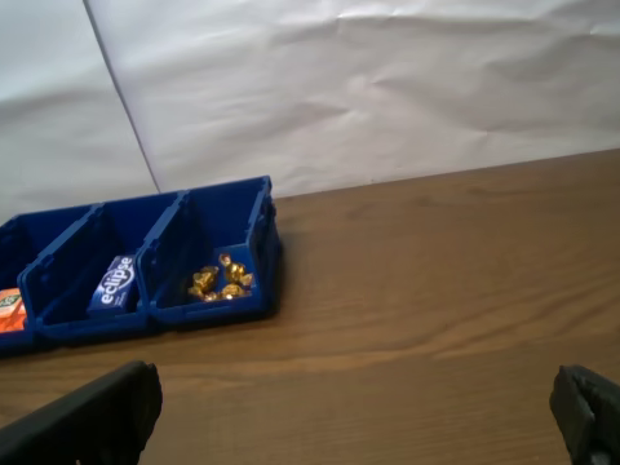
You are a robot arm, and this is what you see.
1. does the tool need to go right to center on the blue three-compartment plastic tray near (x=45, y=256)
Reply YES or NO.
NO
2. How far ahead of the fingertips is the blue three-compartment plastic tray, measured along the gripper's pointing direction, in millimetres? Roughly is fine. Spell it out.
Two hundred forty-seven millimetres
